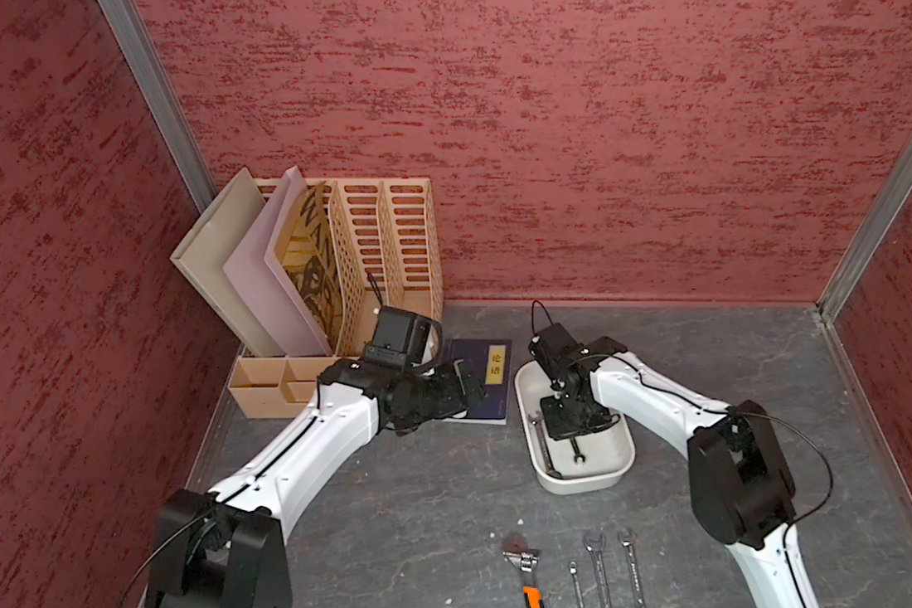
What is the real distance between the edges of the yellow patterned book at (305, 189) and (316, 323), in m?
0.226
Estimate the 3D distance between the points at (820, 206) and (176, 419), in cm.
119.0
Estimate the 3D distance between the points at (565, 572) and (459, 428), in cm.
30.2
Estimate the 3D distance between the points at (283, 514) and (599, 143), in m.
0.767
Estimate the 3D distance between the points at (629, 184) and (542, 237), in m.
0.191
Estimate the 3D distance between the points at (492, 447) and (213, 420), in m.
0.529
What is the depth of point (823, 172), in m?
1.039
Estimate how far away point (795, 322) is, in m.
1.211
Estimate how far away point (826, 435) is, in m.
1.043
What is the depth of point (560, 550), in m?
0.909
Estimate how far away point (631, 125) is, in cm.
96.4
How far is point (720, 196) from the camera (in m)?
1.068
